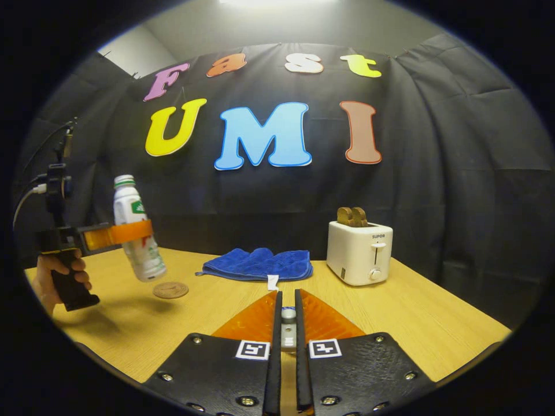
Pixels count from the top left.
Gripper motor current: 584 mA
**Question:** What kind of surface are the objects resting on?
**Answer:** They are on a light wooden table.

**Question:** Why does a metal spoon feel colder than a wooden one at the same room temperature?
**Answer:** Metal conducts heat away from your hand faster than wood does.

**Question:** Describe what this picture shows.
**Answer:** A hand-held gripper on the left holds a white bottle over a table with a blue cloth and a white toaster, in front of a dark curtain with colourful letters, while another gripper's jaws show at the bottom.

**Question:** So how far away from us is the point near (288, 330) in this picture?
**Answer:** The depth is 7.5 centimeters.

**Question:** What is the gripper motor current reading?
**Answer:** 584 mA

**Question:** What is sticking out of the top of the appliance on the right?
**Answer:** Slices of bread or toast

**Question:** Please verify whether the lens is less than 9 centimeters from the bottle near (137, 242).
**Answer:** No.

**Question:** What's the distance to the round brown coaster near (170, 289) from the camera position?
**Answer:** Around 34.3 centimeters.

